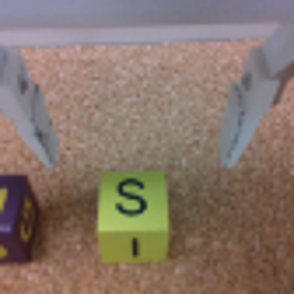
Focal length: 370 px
Prompt: What's the depth of the small bright yellow plastic cube in this frame?
Response: 0.17 metres

Prompt: Figure out the length of the small bright yellow plastic cube.
Response: 0.04 metres

Prompt: how wide would u say the small bright yellow plastic cube is
Response: 0.03 metres

